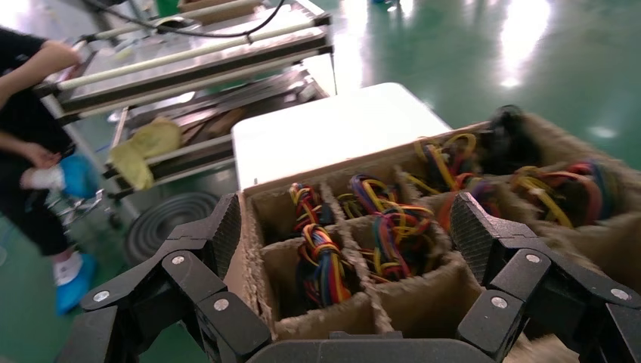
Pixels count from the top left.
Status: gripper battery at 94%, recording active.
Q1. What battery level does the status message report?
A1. The battery level is 94%.

Q2. Find the distance between the spot at pixel (x=550, y=63) and the spot at pixel (x=496, y=203). Measure in cm.
A2. About 256 cm

Q3. Tell me how far into the scene the spot at pixel (x=496, y=203) sits, measured from the camera. Measure in cm.
A3. About 36 cm

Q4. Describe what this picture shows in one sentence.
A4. An open black gripper is in front of a divided cardboard box holding bundles of colourful wires, with a white surface, a metal cart and a seated person on a green floor behind it.

Q5. what's the real distance the white tabletop seen at (x=333, y=128) to the spot at pixel (x=196, y=34)
Measure in cm.
A5. About 83 cm

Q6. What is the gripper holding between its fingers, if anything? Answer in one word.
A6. Nothing

